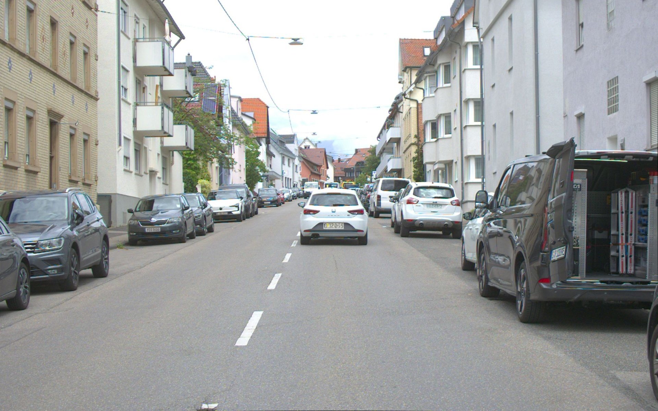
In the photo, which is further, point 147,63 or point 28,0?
point 147,63

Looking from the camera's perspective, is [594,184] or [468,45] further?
[468,45]

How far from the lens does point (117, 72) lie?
155 feet

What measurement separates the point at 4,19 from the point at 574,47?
17330 millimetres

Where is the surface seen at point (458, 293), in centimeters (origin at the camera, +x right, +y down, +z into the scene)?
(190, 132, 1691)

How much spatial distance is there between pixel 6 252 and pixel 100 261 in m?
5.11

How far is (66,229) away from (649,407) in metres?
11.8

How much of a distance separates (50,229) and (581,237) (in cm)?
892

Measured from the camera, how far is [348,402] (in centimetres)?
842

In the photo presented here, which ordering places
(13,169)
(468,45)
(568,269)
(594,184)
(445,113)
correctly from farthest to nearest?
(445,113)
(468,45)
(13,169)
(594,184)
(568,269)

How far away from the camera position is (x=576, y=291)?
12573mm

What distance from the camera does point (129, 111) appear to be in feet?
156

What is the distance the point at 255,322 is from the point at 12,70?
19045mm

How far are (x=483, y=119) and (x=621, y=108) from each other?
30.4 m

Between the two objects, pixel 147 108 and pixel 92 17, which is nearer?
pixel 92 17

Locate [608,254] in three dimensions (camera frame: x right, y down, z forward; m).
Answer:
(3.53, 0.67, 14.73)

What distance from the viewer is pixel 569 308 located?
1328 cm

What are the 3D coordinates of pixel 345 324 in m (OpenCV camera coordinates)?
(0.21, 1.37, 13.16)

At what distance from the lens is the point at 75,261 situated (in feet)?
59.4

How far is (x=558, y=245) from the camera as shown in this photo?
12606 millimetres

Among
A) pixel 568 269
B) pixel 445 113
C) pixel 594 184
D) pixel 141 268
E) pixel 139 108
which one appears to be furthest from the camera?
pixel 445 113

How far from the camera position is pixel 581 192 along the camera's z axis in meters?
12.9

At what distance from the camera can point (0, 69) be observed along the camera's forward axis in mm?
29464
